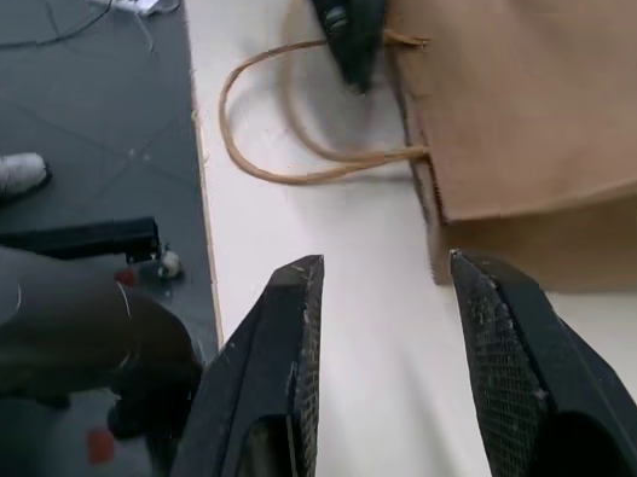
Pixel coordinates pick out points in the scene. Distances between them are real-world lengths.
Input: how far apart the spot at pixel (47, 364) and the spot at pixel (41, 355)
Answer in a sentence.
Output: Measured point to point, the spot at pixel (47, 364) and the spot at pixel (41, 355) are 0.011 metres apart.
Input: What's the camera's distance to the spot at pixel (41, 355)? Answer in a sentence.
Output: Along the camera's viewing axis, the spot at pixel (41, 355) is 0.323 metres out.
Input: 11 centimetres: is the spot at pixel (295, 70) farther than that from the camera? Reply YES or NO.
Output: YES
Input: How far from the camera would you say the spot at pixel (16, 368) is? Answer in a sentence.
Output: In this image, the depth of the spot at pixel (16, 368) is roughly 0.312 metres.
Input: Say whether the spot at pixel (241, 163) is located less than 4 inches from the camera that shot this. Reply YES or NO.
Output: NO
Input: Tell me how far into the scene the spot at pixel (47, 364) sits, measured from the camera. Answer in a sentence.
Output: Along the camera's viewing axis, the spot at pixel (47, 364) is 0.331 metres out.
